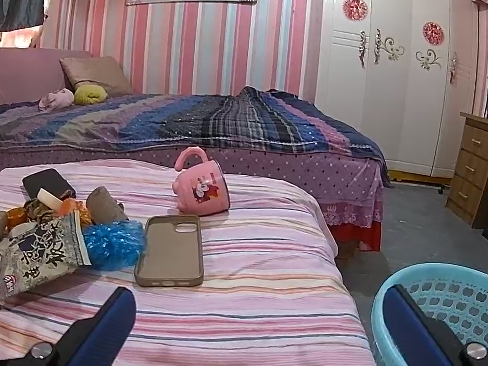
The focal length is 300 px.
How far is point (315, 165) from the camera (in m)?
1.007
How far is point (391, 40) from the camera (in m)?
2.063
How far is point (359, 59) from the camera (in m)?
2.129
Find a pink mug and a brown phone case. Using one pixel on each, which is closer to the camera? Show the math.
Pink mug: pixel (201, 188), depth: about 41.9 cm
Brown phone case: pixel (171, 261), depth: about 33.1 cm
Compare the depths: 33.1 < 41.9
Closer: brown phone case
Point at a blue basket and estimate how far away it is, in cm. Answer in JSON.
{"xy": [482, 309], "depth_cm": 31.1}
